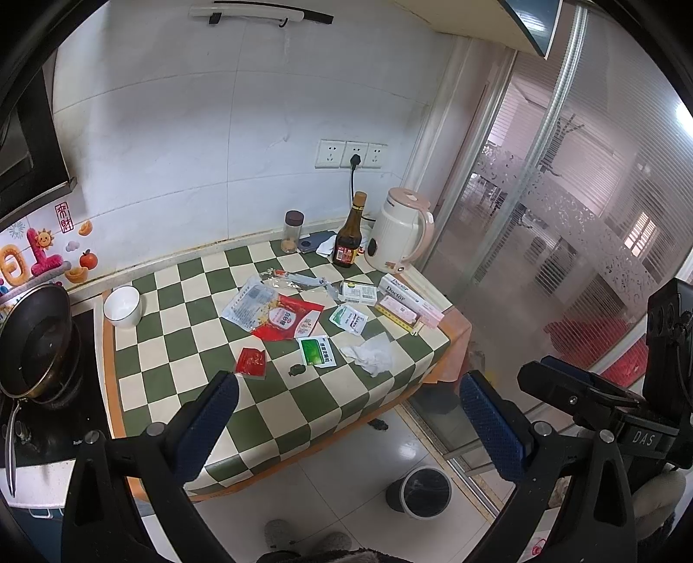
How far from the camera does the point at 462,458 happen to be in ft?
3.418

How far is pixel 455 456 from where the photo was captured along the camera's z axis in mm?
1085

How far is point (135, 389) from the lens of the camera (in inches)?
15.64

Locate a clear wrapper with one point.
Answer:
[249,303]

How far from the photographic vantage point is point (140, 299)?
0.513m

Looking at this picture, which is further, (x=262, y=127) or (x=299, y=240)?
(x=299, y=240)

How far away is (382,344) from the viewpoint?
63.8cm

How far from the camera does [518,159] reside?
599 millimetres

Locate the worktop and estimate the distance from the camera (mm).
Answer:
(277, 416), 457 mm

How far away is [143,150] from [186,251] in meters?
0.337

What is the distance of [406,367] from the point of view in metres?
0.619

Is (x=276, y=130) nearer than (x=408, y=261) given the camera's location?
Yes

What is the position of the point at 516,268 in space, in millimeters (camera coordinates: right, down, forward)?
(534, -77, 714)

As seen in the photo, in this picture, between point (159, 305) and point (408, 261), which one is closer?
point (159, 305)

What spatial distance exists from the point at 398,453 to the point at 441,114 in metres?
1.409

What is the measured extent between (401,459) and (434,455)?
19.0cm

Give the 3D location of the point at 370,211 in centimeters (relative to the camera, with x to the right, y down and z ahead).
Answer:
(9.6, -32.6, 103.6)

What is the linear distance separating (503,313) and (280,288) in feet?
2.349

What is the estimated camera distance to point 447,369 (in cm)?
79.2
